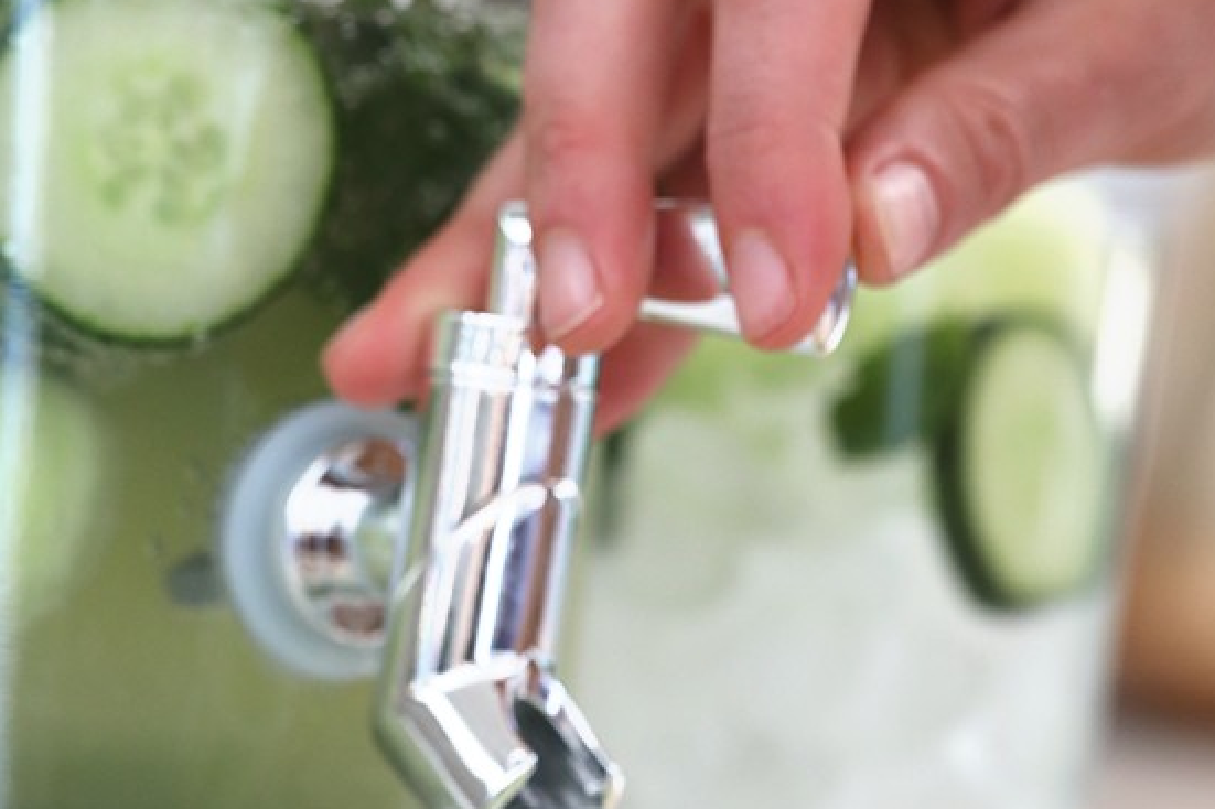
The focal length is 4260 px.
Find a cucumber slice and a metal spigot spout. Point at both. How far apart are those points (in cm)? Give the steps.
Cucumber slice: at (148, 148), depth ~ 55.7 cm
Metal spigot spout: at (466, 556), depth ~ 54.3 cm
Gap across the image ~ 6.9 cm
Depth gap = 55.7 - 54.3 = 1.4 cm
Straight-line distance = sqrt(gap across the image**2 + depth gap**2) = sqrt(6.9**2 + 1.4**2) = 7.0 cm
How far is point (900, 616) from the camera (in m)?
0.694
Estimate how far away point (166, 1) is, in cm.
55.7
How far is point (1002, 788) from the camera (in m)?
0.715
